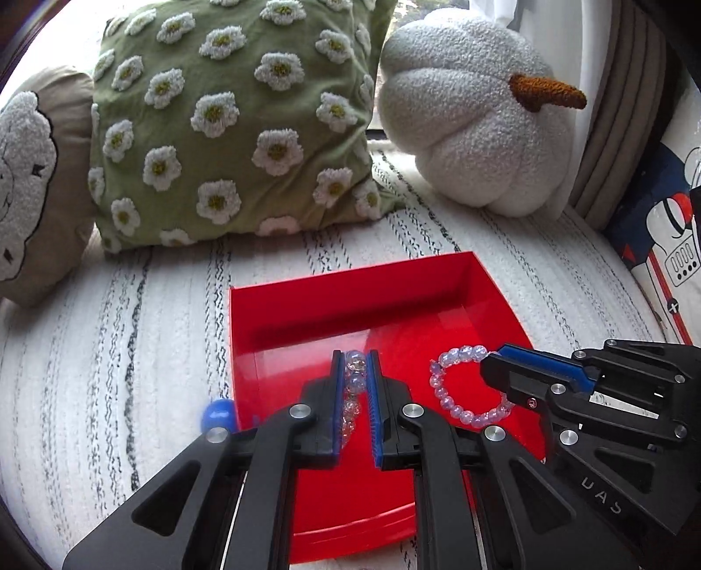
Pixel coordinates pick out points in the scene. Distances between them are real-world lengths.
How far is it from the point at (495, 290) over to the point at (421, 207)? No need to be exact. ~0.18 m
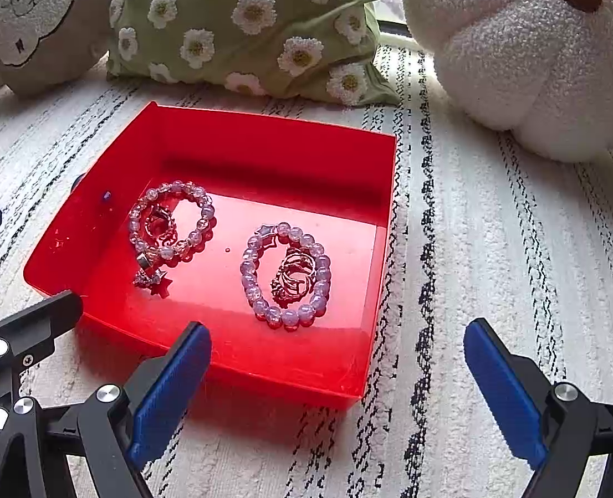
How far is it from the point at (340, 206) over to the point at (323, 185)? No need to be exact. ~0.02 m
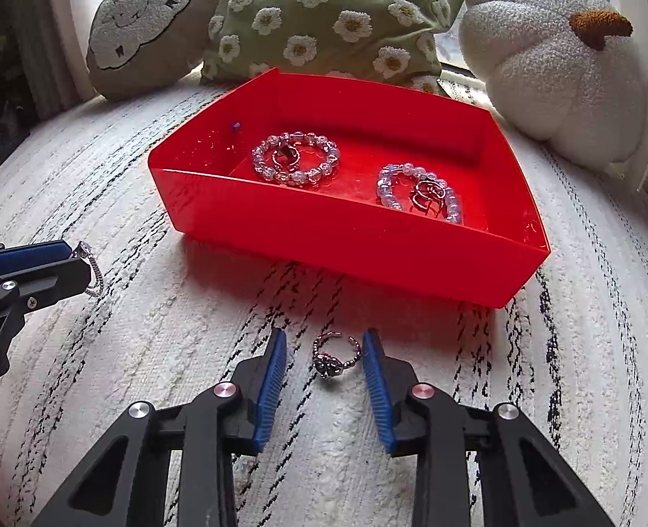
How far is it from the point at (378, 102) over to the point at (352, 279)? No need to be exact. ~0.17 m
